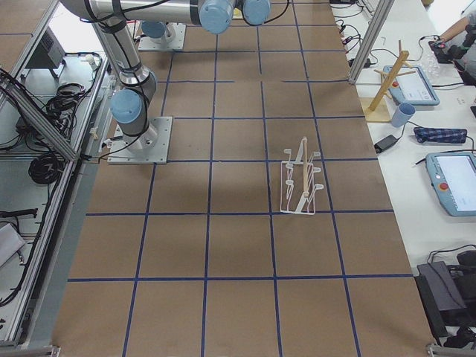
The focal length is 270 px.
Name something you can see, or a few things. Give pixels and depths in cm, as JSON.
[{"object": "aluminium frame post", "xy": [379, 17], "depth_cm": 110.9}, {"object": "white wire cup rack", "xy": [296, 188], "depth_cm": 111.0}, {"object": "black power adapter", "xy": [391, 140], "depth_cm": 130.2}, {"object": "blue cup on desk", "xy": [404, 111], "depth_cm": 131.0}, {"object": "blue plaid pencil case", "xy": [422, 134], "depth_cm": 130.4}, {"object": "wooden stand base", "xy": [377, 108], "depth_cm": 139.6}]
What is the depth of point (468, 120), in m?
1.386
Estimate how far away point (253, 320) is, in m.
0.881
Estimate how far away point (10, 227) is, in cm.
166.9
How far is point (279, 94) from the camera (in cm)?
138.0
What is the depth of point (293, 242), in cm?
100.5
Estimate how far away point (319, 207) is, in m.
1.073
